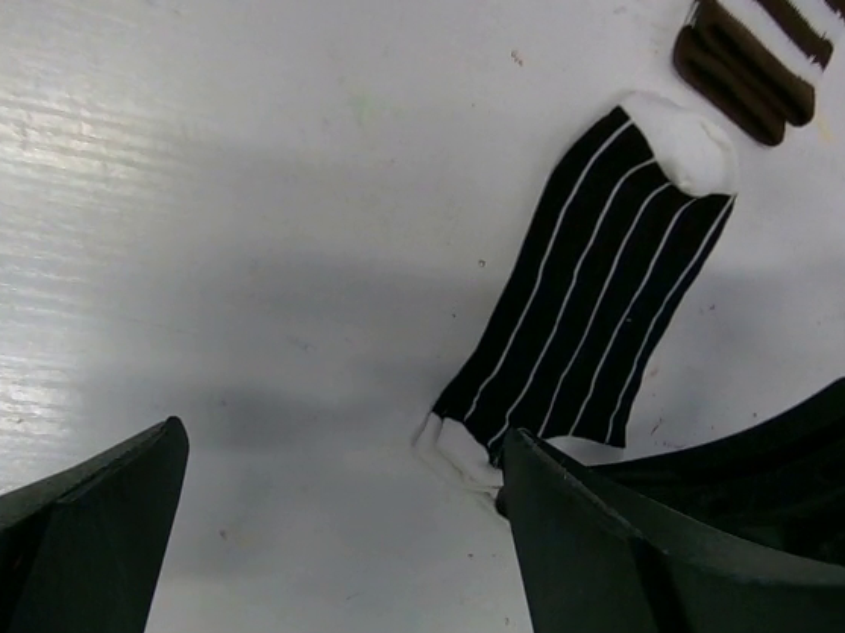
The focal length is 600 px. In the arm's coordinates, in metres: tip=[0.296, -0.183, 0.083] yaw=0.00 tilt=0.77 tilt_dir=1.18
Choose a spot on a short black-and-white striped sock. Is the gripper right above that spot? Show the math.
Short black-and-white striped sock: pixel (636, 201)
Going straight down, the gripper lands at: (281, 381)
Gap right in the image ≈ 0.147 m
Gap up in the image ≈ 0.070 m
Image right, in the arm's axes = (cos(yaw), sin(yaw)) = (cos(0.00), sin(0.00)) = (1.000, 0.000)
Image up, in the arm's axes = (-sin(yaw), cos(yaw)) = (0.000, 1.000)
Move = gap right · image right + gap up · image up = 0.147 · (1.000, 0.000) + 0.070 · (0.000, 1.000) = (0.147, 0.070) m
Target = tip + move = (0.296, -0.183) + (0.147, 0.070) = (0.443, -0.113) m
Length of the move = √(0.147² + 0.070²) = 0.163 m
Lined up (within 0.02 m)? 0.163 ≥ 0.02, so no
